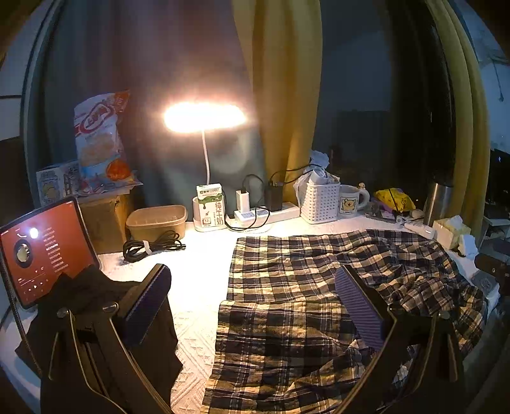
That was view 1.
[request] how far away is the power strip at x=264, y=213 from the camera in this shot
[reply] ~55cm.
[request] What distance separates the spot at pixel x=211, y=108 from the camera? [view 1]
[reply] ~36cm.
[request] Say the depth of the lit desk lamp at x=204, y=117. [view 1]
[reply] ~37cm.
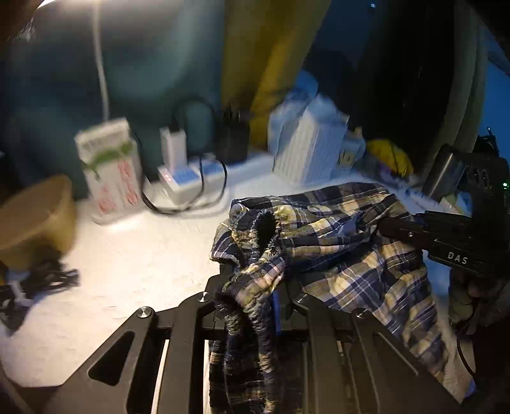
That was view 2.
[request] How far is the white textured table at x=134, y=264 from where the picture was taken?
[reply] ~18cm.
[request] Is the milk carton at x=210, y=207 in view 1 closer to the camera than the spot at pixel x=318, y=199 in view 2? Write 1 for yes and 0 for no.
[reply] 0
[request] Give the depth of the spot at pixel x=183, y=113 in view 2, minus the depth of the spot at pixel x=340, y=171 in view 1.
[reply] -45cm.
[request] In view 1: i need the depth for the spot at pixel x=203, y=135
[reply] ~44cm.
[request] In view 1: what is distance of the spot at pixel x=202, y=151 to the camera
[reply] ~47cm.
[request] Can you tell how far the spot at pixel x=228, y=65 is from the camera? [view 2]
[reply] ~22cm.
